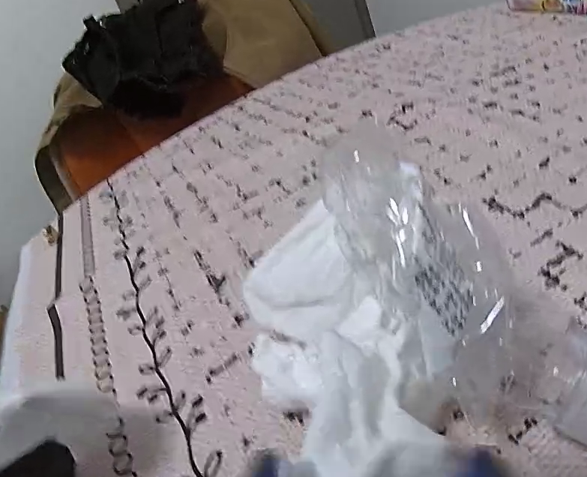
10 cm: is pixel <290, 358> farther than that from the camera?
Yes.

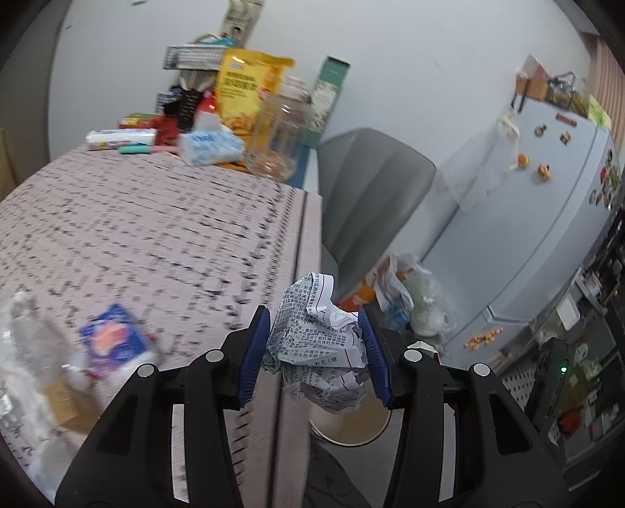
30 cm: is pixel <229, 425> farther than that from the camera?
No.

